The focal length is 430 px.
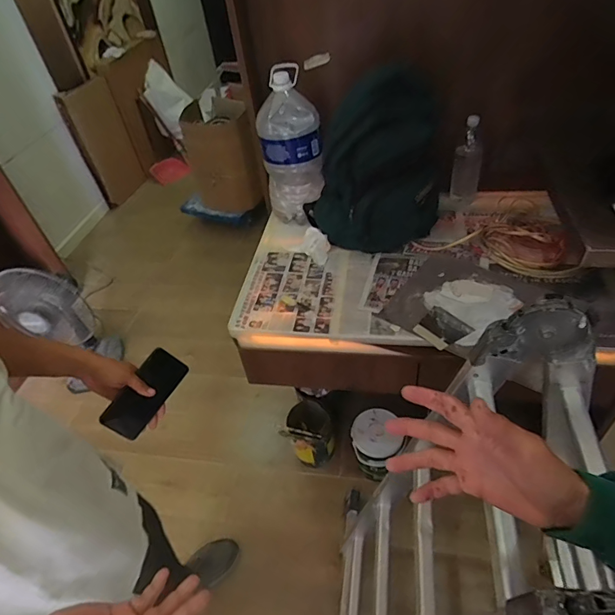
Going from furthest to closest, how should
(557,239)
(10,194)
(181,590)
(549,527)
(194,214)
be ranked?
(194,214)
(10,194)
(557,239)
(181,590)
(549,527)

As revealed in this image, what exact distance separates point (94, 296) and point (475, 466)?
2.374 m

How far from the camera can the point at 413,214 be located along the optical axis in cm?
120.2

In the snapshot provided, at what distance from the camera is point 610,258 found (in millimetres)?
762

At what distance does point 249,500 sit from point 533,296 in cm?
118.8

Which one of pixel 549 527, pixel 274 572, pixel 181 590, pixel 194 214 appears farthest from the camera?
pixel 194 214

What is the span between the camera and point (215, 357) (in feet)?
6.587

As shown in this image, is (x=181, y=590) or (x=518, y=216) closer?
(x=181, y=590)

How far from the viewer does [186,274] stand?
8.056ft

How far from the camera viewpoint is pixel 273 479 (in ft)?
5.342

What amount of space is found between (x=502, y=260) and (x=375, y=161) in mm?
417

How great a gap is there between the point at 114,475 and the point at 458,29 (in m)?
1.101

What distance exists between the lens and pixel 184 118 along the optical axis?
261.1cm

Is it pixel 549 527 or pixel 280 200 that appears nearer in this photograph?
pixel 549 527

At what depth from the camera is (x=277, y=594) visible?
4.283ft

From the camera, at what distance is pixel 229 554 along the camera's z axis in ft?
4.589

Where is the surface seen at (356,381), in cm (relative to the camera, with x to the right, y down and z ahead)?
(13.0, 19.7, 113.5)

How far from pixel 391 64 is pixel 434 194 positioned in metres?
0.372

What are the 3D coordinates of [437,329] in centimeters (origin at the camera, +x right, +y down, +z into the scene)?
(29.4, 4.9, 96.8)

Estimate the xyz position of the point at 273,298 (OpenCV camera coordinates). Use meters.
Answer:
(-0.088, -0.024, 1.098)

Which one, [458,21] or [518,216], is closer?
[458,21]

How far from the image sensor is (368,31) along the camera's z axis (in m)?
0.991

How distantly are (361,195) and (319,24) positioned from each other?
0.423 meters
